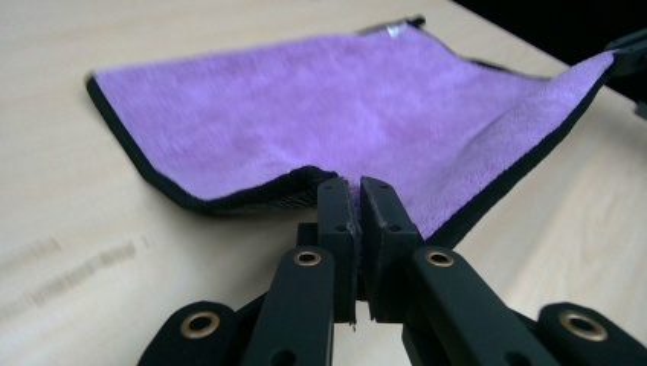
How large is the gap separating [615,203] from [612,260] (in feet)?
0.25

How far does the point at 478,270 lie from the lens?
0.736 ft

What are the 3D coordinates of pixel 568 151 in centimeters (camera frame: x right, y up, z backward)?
(25.4, 3.3, -34.2)

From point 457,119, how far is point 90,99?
31.5cm

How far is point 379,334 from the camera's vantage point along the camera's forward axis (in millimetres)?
184

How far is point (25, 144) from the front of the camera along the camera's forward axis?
0.706 ft

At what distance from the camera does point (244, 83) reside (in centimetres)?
28.4

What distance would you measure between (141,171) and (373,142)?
0.17 meters

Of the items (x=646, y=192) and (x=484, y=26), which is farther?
(x=484, y=26)

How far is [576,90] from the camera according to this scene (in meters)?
0.23

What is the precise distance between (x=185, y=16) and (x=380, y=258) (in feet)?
1.27

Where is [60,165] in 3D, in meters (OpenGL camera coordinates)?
(-0.168, 0.011, -0.210)

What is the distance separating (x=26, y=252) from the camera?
6.79 inches

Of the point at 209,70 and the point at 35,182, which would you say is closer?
the point at 35,182

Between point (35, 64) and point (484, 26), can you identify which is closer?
point (35, 64)

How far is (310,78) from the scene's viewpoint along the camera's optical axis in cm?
30.5

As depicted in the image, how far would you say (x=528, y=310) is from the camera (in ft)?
0.70

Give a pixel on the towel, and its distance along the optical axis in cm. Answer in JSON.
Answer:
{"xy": [321, 115], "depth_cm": 27.4}
